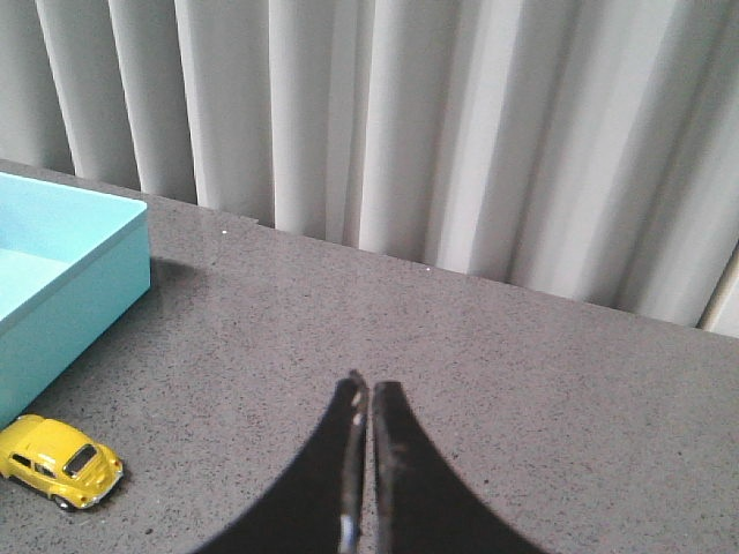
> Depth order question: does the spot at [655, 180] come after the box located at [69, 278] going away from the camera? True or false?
true
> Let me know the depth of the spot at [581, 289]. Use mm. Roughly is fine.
The camera's distance to the spot at [581, 289] comes out to 675 mm.
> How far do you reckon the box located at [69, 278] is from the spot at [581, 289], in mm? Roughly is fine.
As the crow flies, the box located at [69, 278] to the spot at [581, 289] is 542 mm.
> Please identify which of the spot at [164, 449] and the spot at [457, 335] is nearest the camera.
Comparing the spot at [164, 449] with the spot at [457, 335], the nearer to the camera is the spot at [164, 449].
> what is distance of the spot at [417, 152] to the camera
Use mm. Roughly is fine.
The camera sees the spot at [417, 152] at a depth of 661 mm.
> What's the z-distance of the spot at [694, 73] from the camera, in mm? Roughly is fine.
In this image, the depth of the spot at [694, 73] is roughly 541 mm.
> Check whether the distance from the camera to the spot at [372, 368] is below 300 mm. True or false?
false
